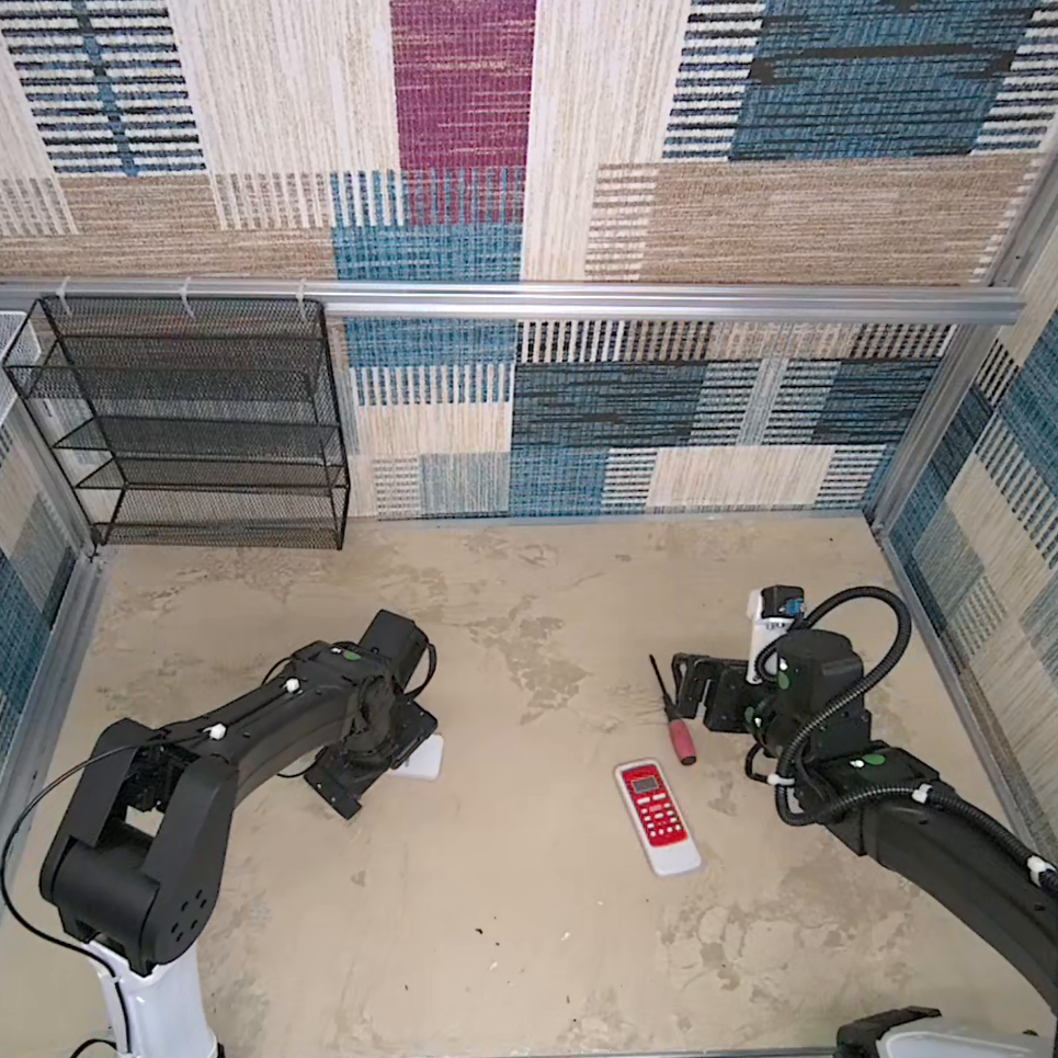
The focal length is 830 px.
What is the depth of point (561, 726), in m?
1.022
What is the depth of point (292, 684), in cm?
62.8
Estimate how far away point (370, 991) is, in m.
0.824
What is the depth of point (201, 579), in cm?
117.9
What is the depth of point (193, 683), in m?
1.063
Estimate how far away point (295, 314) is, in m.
0.943
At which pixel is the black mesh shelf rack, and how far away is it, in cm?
(173, 421), 112.5 cm
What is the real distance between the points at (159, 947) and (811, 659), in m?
0.514
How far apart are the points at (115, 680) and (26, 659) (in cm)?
13.6
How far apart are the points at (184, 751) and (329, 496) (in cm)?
53.6
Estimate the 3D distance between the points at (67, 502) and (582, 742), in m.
0.803
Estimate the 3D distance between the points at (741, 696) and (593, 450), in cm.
51.1
